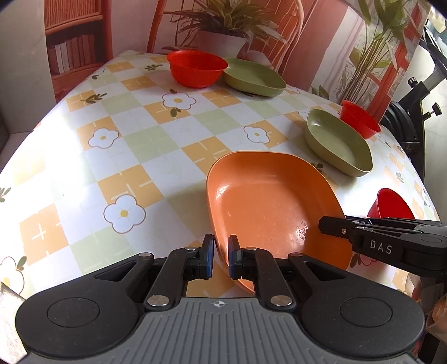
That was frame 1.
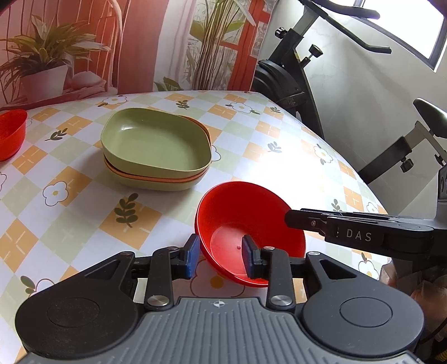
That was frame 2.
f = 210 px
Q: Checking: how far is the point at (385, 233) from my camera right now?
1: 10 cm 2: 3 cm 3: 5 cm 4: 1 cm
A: 1
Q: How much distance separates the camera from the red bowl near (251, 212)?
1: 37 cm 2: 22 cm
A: 2
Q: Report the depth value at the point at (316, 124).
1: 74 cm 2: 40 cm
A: 1
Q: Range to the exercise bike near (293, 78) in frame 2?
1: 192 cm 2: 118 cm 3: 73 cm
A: 3
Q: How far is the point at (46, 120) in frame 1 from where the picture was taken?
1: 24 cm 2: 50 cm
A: 1
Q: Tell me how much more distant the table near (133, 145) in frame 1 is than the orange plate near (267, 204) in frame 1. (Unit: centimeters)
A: 4 cm
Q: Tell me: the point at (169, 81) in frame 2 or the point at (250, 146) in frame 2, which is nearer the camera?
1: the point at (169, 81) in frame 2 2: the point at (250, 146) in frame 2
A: 2
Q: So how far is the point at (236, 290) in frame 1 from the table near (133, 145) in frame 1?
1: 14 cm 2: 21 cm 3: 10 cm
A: 2
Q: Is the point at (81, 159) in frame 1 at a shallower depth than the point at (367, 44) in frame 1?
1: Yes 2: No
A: 1
